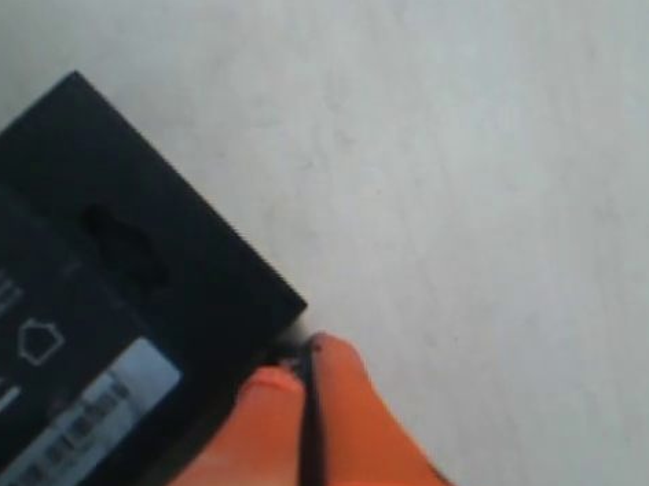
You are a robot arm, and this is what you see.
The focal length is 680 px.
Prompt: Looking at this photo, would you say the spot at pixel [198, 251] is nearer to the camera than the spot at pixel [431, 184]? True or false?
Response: true

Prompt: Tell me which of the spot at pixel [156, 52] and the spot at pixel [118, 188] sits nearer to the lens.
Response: the spot at pixel [118, 188]

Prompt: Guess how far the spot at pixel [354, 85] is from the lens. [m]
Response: about 0.129 m

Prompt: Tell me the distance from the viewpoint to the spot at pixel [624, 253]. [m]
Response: about 0.135 m

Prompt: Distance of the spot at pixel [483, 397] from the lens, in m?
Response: about 0.130 m

